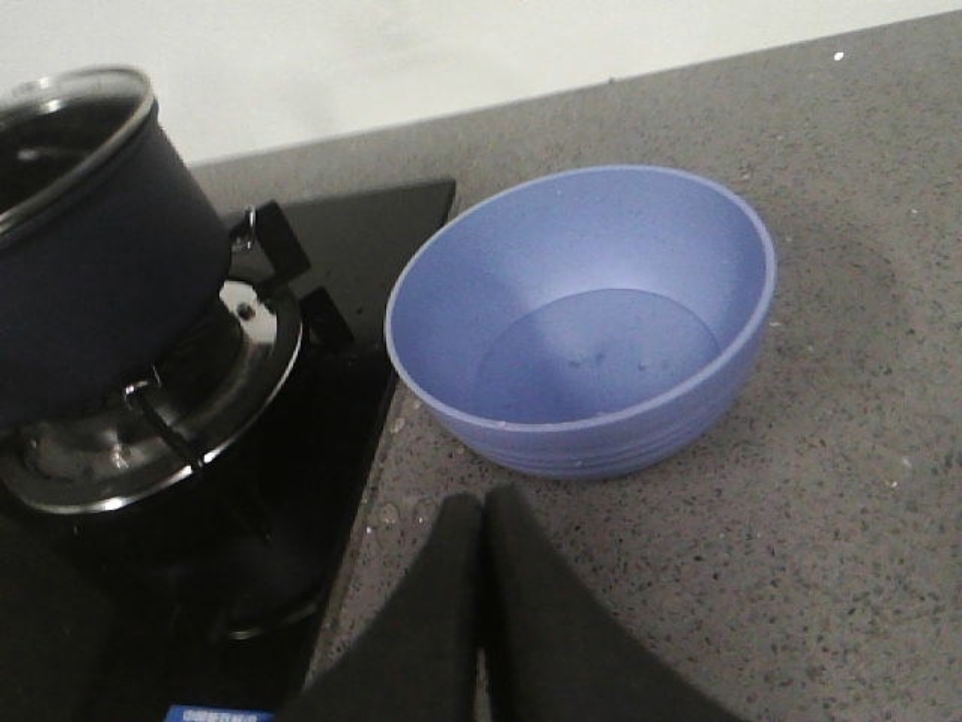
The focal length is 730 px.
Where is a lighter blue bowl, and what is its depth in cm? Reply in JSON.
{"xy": [576, 324], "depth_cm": 34.5}
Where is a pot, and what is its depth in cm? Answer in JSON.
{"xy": [114, 244], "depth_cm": 29.9}
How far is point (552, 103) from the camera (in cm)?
53.7
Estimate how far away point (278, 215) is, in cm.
41.6
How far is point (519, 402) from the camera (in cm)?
32.6
